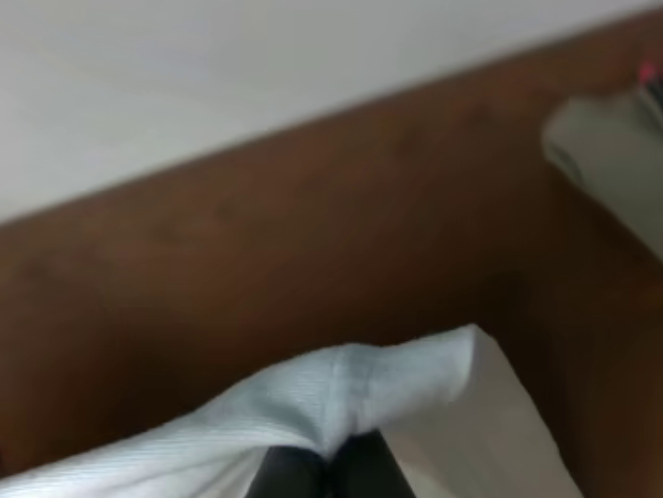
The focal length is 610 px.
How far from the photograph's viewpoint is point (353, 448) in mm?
78

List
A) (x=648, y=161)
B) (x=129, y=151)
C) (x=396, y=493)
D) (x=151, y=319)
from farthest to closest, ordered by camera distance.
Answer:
(x=129, y=151) → (x=151, y=319) → (x=648, y=161) → (x=396, y=493)

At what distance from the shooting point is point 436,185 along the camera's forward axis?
0.691 meters

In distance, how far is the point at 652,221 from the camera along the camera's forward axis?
1.829ft

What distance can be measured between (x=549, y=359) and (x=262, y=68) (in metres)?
0.446

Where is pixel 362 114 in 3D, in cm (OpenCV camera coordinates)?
(3.9, -17.3, 77.6)

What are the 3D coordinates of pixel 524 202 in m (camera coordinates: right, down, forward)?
(0.203, -0.049, 0.645)

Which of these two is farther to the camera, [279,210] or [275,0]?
[279,210]

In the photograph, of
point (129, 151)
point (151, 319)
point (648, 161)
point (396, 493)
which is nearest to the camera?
point (396, 493)

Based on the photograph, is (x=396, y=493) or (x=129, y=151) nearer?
(x=396, y=493)

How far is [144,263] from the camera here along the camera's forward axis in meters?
0.773

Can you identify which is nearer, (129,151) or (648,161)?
(648,161)

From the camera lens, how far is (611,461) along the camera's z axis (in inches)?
20.01

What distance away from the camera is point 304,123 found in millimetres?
801

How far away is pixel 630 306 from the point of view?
0.561 meters

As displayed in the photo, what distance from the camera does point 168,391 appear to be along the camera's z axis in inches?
26.51

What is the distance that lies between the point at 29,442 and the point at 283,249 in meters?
0.364

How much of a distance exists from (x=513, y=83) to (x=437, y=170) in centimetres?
14.4

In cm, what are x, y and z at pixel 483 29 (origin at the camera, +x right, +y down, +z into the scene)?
(17.7, -25.8, 70.8)

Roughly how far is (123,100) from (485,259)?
18.10 inches

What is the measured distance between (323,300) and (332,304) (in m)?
0.012

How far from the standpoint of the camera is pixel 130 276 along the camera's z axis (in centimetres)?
77.0

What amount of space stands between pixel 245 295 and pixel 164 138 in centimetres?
24.8
